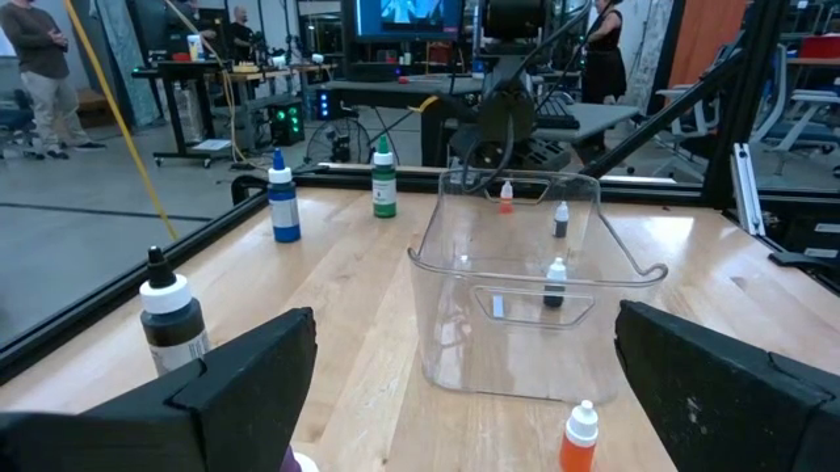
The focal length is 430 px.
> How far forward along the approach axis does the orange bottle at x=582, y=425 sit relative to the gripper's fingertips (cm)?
Around 8.8 centimeters.
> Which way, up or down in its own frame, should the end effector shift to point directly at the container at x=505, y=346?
Down.
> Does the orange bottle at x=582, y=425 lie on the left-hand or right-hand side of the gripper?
Right.
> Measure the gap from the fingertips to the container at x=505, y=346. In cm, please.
Around 18.0 centimeters.
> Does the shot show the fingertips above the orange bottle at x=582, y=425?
Yes.
